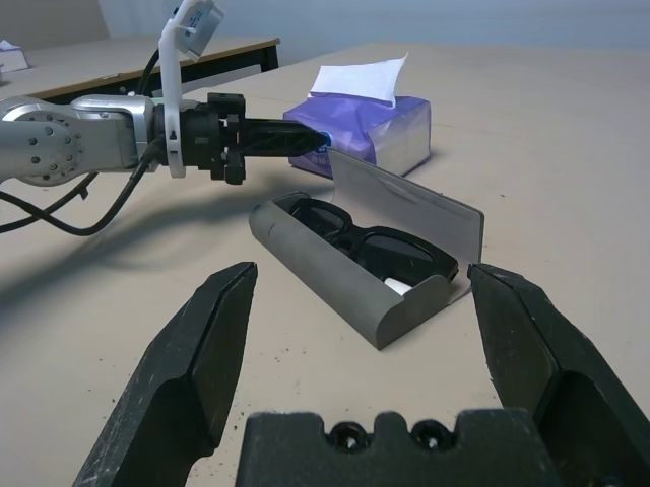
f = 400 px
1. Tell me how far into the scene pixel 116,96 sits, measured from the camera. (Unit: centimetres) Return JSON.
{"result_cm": 28.7}
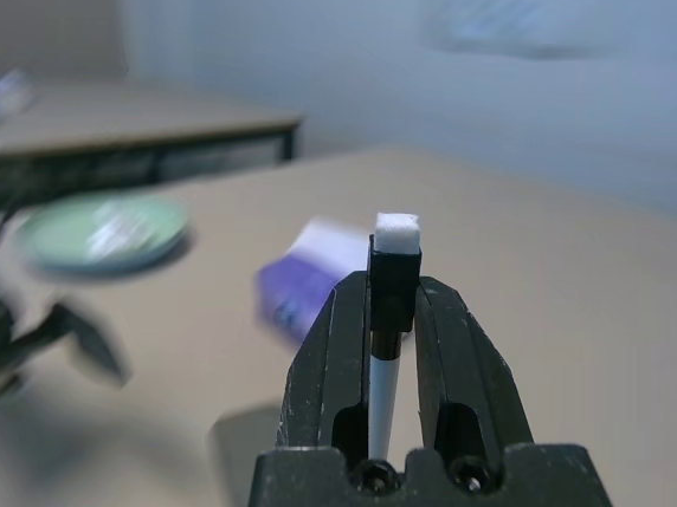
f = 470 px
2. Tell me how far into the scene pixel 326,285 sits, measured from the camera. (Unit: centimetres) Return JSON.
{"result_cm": 42.2}
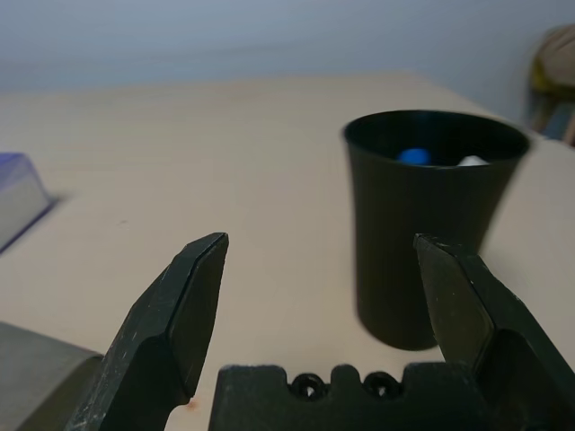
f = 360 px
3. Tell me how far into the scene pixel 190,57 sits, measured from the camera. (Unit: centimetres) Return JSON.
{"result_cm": 132.4}
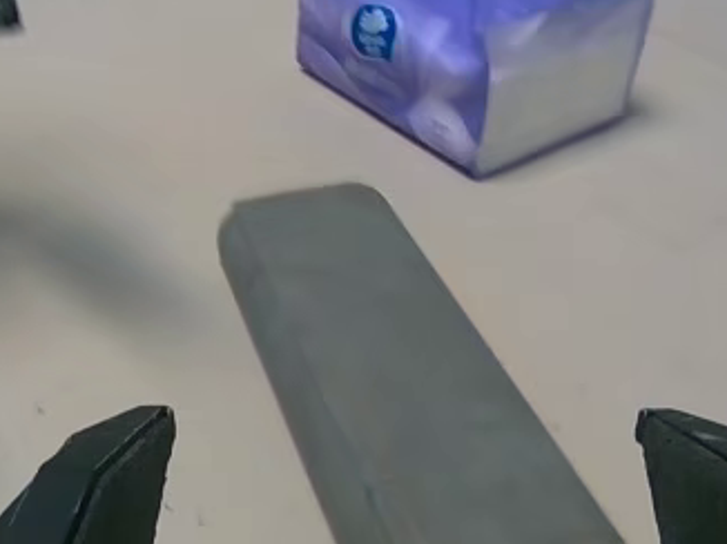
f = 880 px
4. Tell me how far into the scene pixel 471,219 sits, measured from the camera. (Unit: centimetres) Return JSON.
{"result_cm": 32.9}
